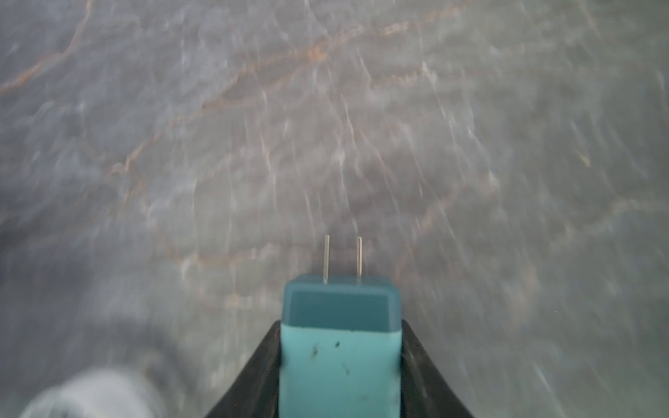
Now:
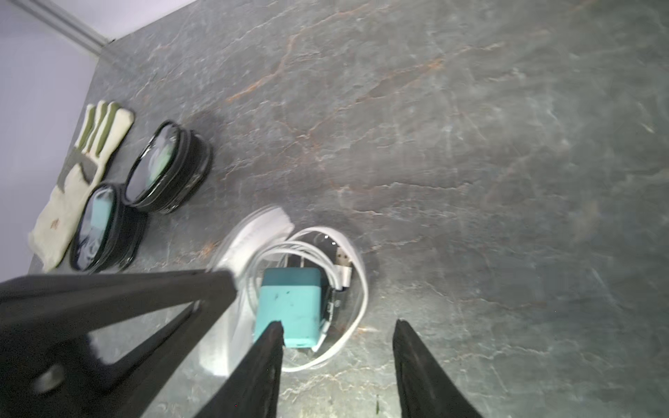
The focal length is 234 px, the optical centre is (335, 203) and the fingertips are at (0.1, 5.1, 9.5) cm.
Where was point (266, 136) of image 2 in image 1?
[54, 166]
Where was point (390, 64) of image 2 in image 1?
[251, 49]
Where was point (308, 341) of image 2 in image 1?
out of view
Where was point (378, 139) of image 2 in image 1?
[240, 173]
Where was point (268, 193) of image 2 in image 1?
[62, 273]
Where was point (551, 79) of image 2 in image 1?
[470, 84]
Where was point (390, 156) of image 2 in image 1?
[259, 202]
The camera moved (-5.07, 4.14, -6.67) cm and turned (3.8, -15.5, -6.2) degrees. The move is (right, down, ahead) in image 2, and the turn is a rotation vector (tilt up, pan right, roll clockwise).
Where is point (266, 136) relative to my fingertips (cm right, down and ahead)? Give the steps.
Match in image 1: (54, 166)
Lens distortion: small
With the camera's turn undone = (54, 166) rotated by (-3.8, 15.5, 6.2) degrees = (178, 168)
Disparity in x = 178 - 266 = -88 px
Pixels from centre = 178 - 335 = -157 px
Depth = (focal length · move right - pixels from centre · move ahead) / disparity = (234 · (-5.07) - (-157) · (-6.67)) / (-88) = (-1186.38 - 1047.19) / (-88) = -2233.57 / (-88) = 25.4 cm
Right of the camera ≈ -7.5 cm
Down from the camera ≈ -6.8 cm
Offset = (right, down, depth) - fingertips = (-7.5, -6.8, 25.4) - (0.1, 5.1, 9.5) = (-7.6, -11.9, 15.9) cm
Would closing now pinch that exact spot? no
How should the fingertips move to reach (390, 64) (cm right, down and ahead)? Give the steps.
Match in image 1: (251, 49)
Lens distortion: small
With the camera's turn undone = (251, 49) rotated by (-3.8, 15.5, 6.2) degrees = (334, 73)
Disparity in x = 334 - 390 = -56 px
Pixels from centre = 334 - 335 = -1 px
Depth = (focal length · move right - pixels from centre · move ahead) / disparity = (234 · (-5.07) - (-1) · (-6.67)) / (-56) = (-1186.38 - 6.67) / (-56) = -1193.05 / (-56) = 21.3 cm
Right of the camera ≈ 5.0 cm
Down from the camera ≈ -11.7 cm
Offset = (right, down, depth) - fingertips = (5.0, -11.7, 21.3) - (0.1, 5.1, 9.5) = (4.9, -16.8, 11.8) cm
Would closing now pinch that exact spot? no
